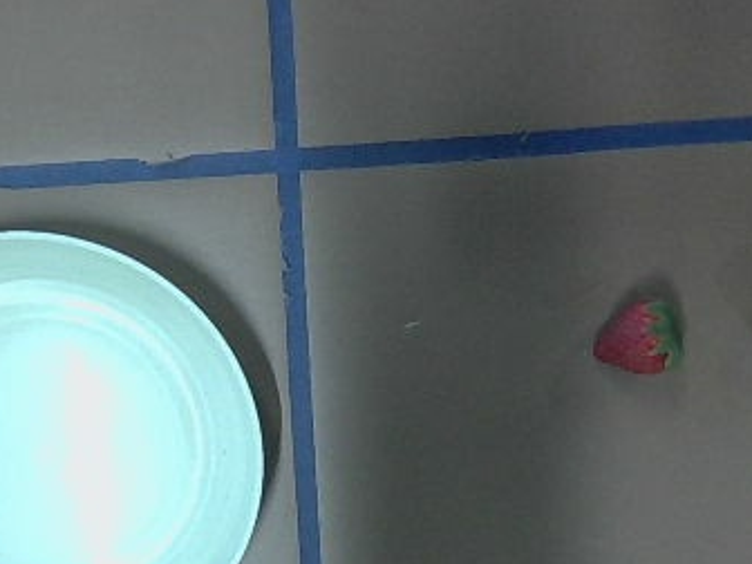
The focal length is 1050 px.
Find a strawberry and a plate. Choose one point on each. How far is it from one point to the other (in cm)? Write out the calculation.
Strawberry: at (641, 341), depth ≈ 42.8 cm
Plate: at (34, 430), depth ≈ 46.6 cm
Offset in the image plane ≈ 26.0 cm
Depth offset = 46.6 - 42.8 = 3.8 cm
Straight-line distance = √(offset in the image plane² + depth offset²) = √(26.0² + 3.8²) = 26.3 cm
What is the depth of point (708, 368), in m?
0.46
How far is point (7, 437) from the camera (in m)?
0.47
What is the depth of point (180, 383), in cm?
45.6
